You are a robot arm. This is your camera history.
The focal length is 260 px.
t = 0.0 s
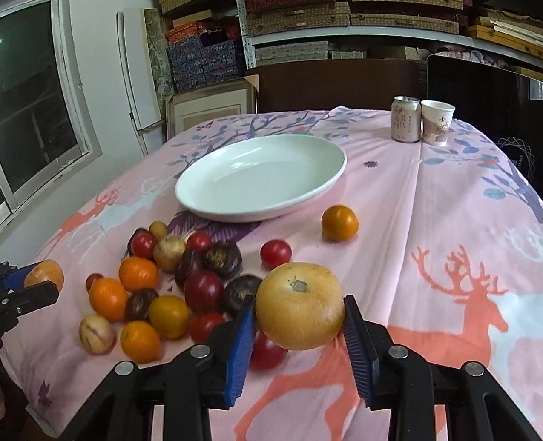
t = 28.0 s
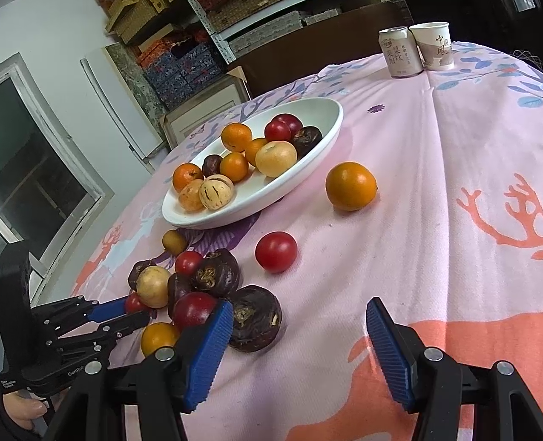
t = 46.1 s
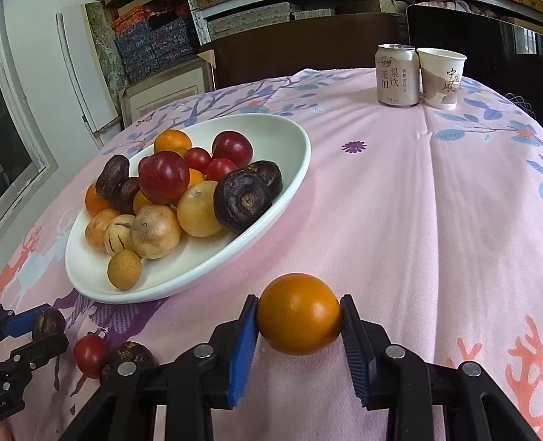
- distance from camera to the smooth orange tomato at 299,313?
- 9.7 centimeters.
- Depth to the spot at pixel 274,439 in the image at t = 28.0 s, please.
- 9.8 centimeters.
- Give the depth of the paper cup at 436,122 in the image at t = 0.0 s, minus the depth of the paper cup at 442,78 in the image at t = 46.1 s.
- 15.3 centimeters.
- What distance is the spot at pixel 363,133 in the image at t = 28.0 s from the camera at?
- 27.7 centimeters.
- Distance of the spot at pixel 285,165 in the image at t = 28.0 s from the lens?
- 25.7 centimeters.
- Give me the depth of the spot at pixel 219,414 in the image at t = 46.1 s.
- 10.6 centimeters.
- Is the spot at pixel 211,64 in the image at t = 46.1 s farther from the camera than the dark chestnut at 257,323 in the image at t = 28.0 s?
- Yes.
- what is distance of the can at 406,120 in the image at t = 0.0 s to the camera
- 44.4 centimeters.
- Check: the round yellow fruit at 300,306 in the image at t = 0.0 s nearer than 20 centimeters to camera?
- Yes.
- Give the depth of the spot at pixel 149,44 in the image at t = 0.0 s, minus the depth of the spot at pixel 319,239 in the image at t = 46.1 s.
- 109.5 centimeters.
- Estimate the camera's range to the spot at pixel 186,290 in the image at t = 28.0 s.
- 18.8 centimeters.
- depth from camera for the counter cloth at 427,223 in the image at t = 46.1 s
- 15.7 centimeters.
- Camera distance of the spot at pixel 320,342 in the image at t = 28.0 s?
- 13.1 centimeters.
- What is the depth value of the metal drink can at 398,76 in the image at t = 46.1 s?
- 28.6 centimeters.
